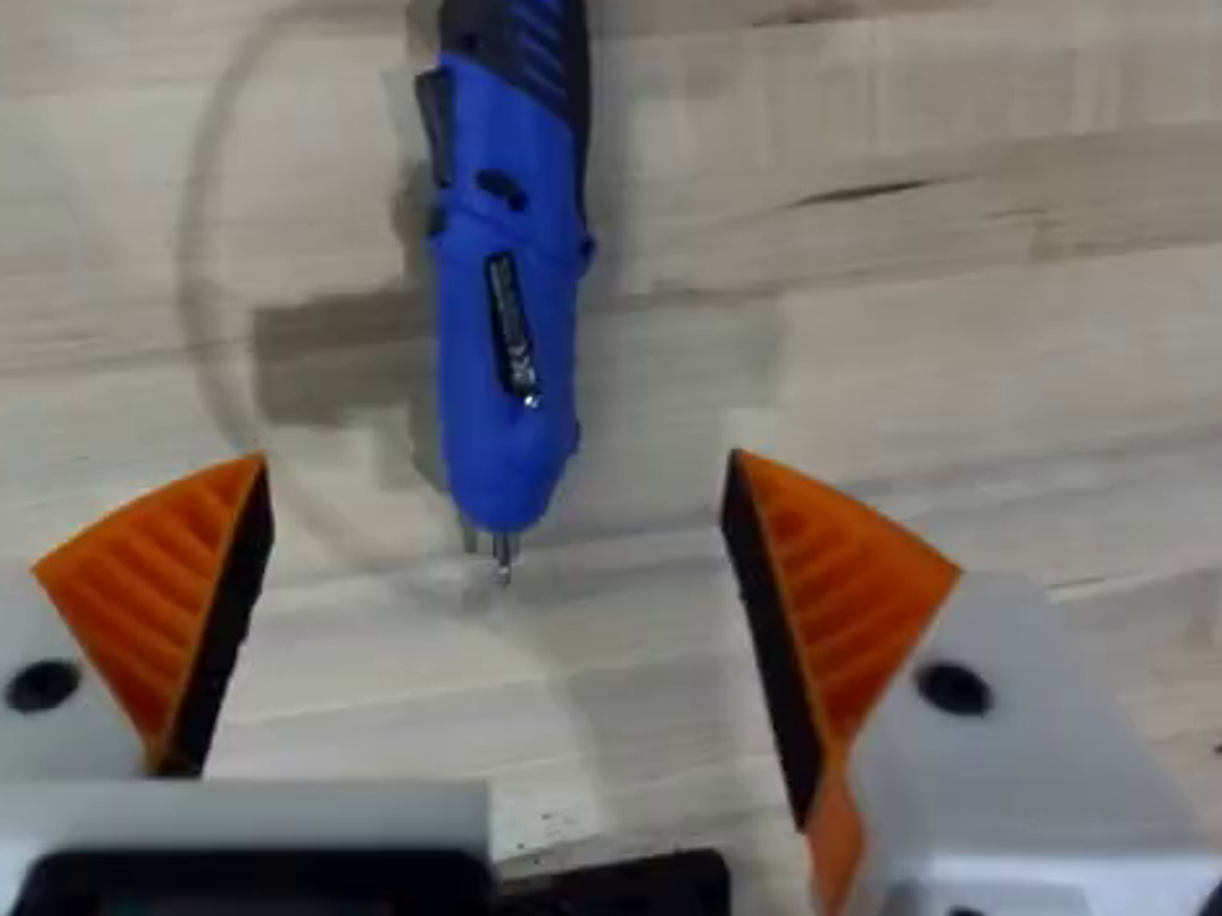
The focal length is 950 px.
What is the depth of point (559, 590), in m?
0.372
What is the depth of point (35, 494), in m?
0.337
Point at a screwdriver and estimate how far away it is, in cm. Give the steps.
Pixel: (504, 99)
Endpoints: (439, 283), (579, 279)
Apparent span = √((579 - 439)² + (283 - 279)²) = 140 px
Actual span ≈ 4.5 cm
Distance from the camera = focal length · actual span / apparent span = 950 · 4.5 / 140 = 30.5 cm
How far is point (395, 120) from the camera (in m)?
0.316
